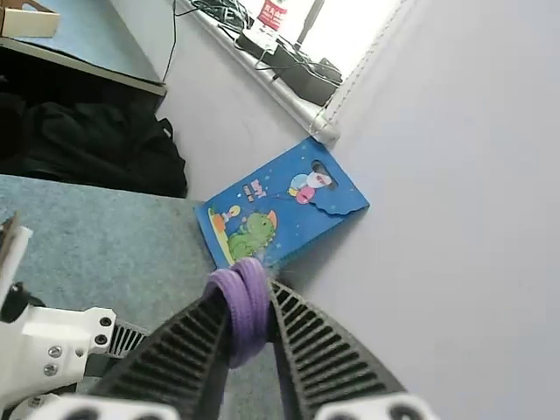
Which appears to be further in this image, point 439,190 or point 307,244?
point 307,244

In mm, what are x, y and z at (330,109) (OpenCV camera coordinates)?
(78, -189, 737)

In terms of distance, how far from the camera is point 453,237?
0.537 m

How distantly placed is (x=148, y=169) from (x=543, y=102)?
0.910 m

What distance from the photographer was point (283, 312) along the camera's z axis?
4.43 inches

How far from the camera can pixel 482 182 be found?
517 millimetres

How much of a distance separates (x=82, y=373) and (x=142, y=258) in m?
0.455

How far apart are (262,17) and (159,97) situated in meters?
0.540

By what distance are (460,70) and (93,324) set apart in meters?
0.556

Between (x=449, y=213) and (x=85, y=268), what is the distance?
50.8cm

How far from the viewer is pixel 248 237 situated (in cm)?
69.0

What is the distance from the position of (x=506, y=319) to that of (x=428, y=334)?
0.345 ft

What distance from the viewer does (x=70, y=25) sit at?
53.73 inches

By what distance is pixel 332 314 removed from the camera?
2.204ft

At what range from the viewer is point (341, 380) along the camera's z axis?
0.087 metres

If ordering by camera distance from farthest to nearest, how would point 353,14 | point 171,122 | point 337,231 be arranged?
point 171,122
point 353,14
point 337,231

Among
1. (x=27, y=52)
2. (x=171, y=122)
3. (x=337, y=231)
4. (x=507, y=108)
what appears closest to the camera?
(x=507, y=108)

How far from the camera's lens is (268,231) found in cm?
68.2

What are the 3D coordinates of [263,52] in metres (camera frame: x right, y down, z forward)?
(-0.059, -0.378, 0.947)

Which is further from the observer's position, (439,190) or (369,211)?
(369,211)

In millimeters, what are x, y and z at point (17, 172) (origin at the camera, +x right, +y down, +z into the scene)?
(-599, -84, 873)

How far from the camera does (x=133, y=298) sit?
1.777 feet

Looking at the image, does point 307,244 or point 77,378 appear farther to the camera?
point 307,244
